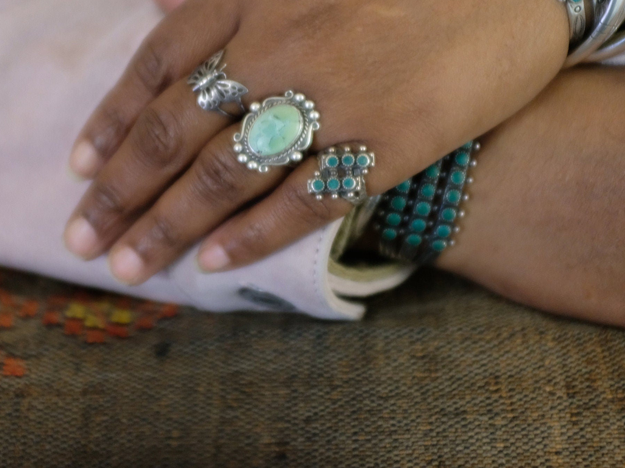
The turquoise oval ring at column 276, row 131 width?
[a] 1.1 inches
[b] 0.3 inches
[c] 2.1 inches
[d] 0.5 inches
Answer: [a] 1.1 inches
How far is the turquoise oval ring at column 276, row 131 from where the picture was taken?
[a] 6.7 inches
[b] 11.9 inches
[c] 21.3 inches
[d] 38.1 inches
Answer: [b] 11.9 inches
